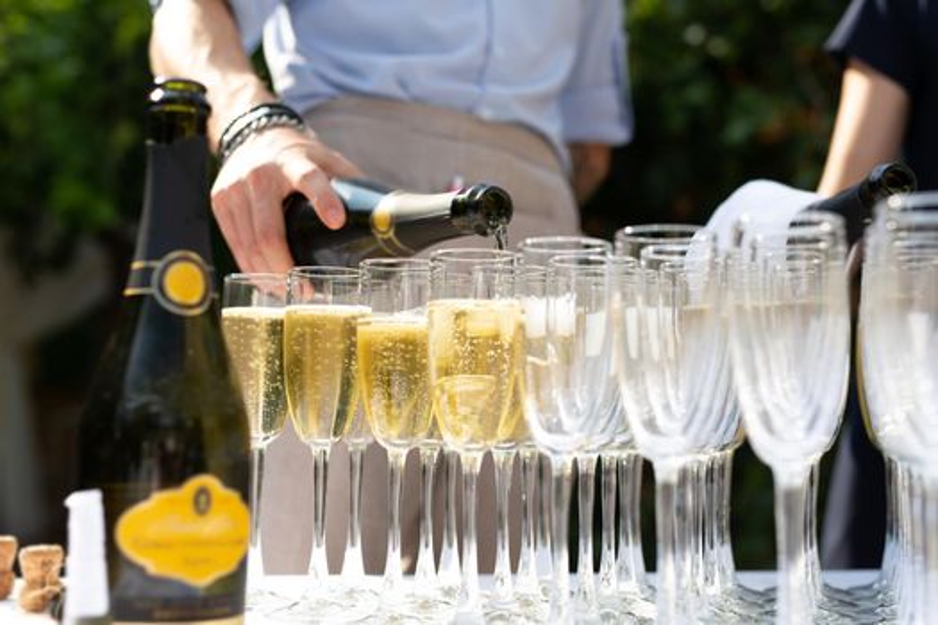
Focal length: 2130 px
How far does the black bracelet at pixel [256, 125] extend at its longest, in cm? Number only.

7

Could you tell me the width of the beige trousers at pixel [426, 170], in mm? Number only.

389

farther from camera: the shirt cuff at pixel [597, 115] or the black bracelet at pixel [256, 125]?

shirt cuff

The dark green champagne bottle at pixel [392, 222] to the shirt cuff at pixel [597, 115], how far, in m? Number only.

0.80

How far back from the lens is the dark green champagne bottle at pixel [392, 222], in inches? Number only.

66

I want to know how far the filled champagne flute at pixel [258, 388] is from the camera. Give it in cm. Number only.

161

